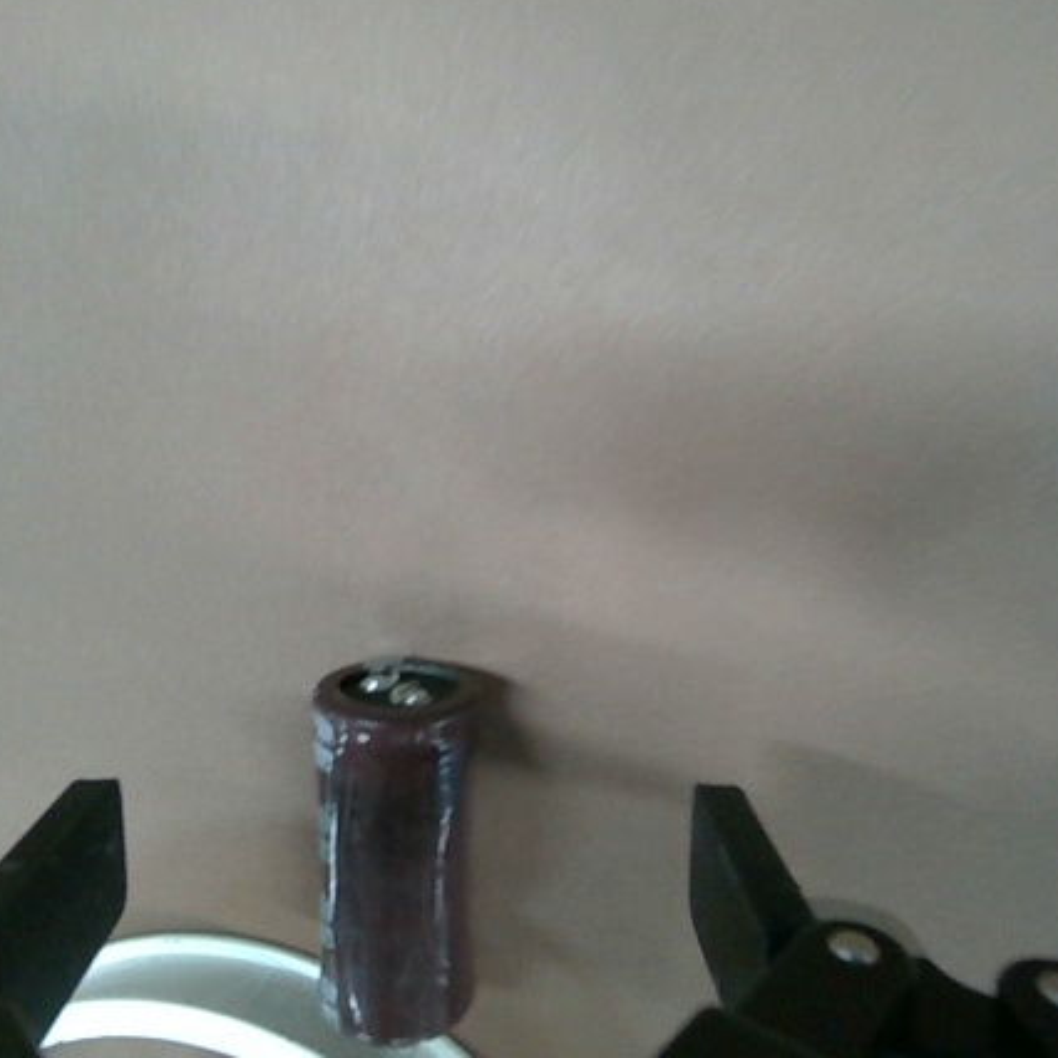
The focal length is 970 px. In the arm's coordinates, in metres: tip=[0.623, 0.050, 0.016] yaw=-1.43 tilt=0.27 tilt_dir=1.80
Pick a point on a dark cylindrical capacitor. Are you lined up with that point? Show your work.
Dark cylindrical capacitor: at (396, 721)
Going straight down, the gripper lands at: (406, 836)
Offset right in the image ≈ -0.001 m
Offset up in the image ≈ 0.021 m
Image right, in the arm's axes = (cos(yaw), sin(yaw)) = (cos(-1.43), sin(-1.43)) = (0.140, -0.990)
Image up, in the arm's axes = (-sin(yaw), cos(yaw)) = (0.990, 0.140)
Move = offset right * image right + offset up * image up = -0.001 * (0.140, -0.990) + 0.021 * (0.990, 0.140) = (0.021, 0.004) m
Target = tip + move = (0.623, 0.050) + (0.021, 0.004) = (0.644, 0.054) m
Distance to move = sqrt(0.021^2 + 0.004^2) = 0.021 m
Lined up (within 0.02 m)? 0.021 >= 0.02, so no
